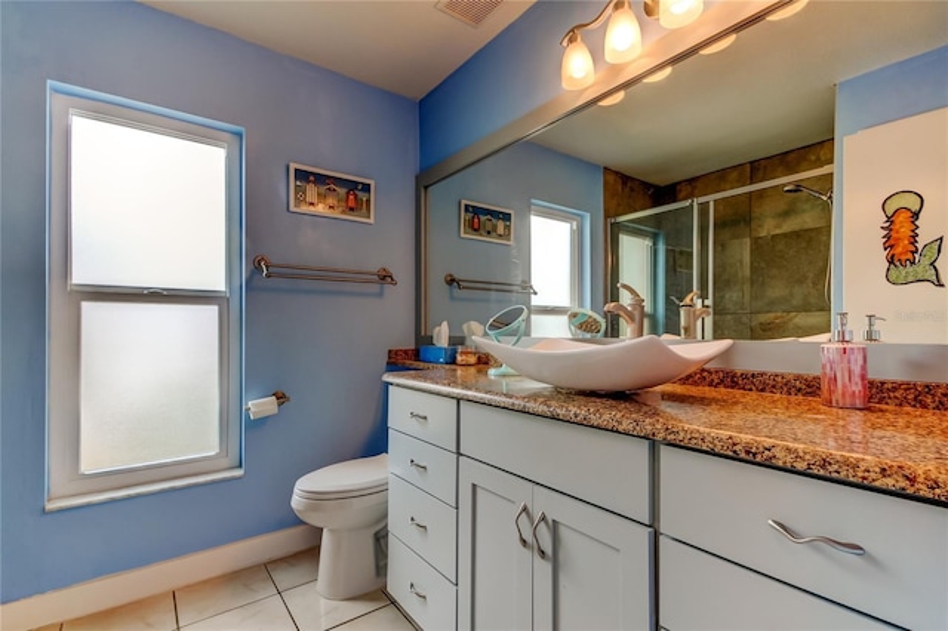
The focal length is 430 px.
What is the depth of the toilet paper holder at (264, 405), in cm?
191.7
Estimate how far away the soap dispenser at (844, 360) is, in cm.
90.7
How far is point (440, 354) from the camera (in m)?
2.174
